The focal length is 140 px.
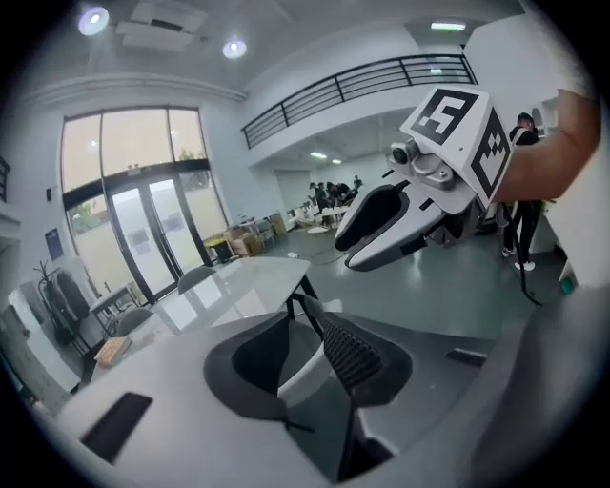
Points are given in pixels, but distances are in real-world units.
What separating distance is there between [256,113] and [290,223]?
4245 millimetres

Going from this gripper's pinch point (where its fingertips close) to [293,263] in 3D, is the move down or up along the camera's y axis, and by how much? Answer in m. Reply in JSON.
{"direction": "down", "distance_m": 0.067}

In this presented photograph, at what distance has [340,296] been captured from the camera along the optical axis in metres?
1.51

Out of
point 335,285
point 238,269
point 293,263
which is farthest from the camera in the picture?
point 335,285

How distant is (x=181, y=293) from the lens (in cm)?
76.2

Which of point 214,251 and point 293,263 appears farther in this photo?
point 214,251

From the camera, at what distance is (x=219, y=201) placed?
12.144ft

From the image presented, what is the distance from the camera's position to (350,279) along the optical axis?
174.1cm

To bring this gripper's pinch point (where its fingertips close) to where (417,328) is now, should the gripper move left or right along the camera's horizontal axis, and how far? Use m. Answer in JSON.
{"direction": "right", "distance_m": 0.879}

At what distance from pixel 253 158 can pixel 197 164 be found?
5.603 feet

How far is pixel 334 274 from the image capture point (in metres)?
1.94

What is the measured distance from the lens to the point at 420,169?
0.10 metres

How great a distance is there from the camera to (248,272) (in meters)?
0.82

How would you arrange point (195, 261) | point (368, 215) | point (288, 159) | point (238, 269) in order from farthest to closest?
point (288, 159) > point (195, 261) > point (238, 269) > point (368, 215)

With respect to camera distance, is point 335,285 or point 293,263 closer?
point 293,263

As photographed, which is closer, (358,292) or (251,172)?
(358,292)

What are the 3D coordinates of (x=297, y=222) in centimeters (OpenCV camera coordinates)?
(-42.4, -87.1, 637.0)

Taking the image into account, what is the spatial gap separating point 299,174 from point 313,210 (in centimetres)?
193.0

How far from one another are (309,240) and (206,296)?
3.12 metres

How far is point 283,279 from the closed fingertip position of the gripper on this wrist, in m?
0.57

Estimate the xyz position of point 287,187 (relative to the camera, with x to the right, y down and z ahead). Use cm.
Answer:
(-86.3, -237.0, 595.3)

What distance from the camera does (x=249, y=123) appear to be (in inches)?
143.01

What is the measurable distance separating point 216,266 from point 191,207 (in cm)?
169.6

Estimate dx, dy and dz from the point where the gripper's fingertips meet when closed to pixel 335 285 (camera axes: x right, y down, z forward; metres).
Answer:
(0.345, 0.485, 1.600)

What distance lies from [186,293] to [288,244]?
3.11 m

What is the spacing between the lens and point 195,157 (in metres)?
2.98

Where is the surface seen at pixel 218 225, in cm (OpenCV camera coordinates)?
(-254.0, -47.5, 372.6)
